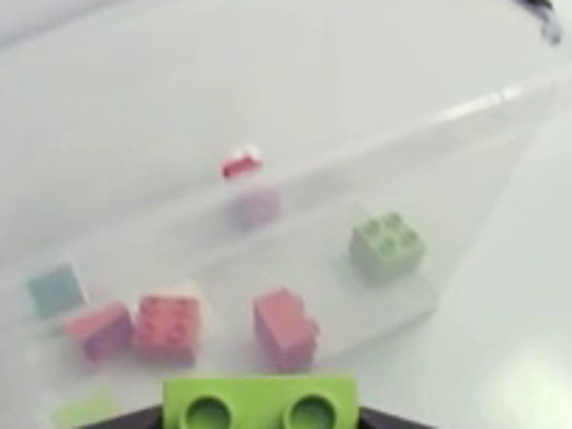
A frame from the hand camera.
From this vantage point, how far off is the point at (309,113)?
396 mm
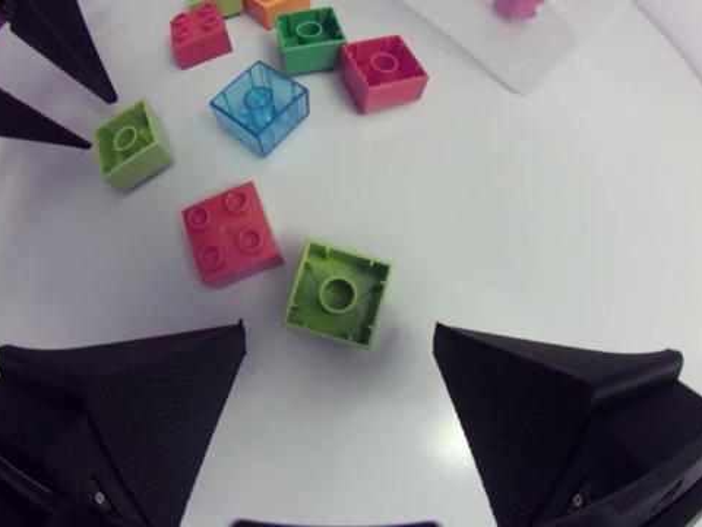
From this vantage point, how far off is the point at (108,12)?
158 mm
